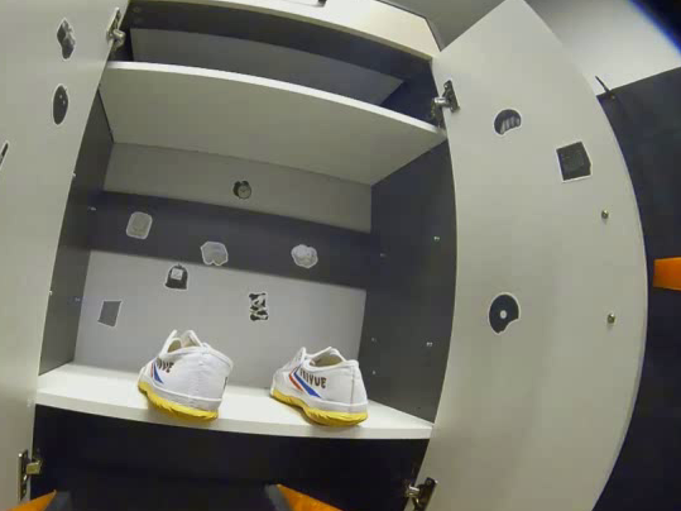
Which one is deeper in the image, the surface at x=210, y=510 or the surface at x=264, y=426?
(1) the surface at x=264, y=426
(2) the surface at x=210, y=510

(2) the surface at x=210, y=510

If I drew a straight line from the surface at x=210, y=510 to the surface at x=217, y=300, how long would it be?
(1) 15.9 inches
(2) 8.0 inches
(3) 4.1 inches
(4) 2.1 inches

(1) 15.9 inches

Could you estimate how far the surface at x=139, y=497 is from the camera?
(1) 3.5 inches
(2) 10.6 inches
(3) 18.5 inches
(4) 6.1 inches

(3) 18.5 inches

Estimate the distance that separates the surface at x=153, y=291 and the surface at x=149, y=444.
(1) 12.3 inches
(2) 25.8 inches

(1) 12.3 inches

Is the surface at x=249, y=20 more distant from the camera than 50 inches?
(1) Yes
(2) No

(2) No

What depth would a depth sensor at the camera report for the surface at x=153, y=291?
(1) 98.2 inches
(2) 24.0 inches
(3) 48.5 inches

(2) 24.0 inches

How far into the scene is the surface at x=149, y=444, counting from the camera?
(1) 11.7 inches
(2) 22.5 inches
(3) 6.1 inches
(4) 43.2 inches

(2) 22.5 inches

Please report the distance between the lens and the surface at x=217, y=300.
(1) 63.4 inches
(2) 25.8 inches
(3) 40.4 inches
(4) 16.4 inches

(2) 25.8 inches

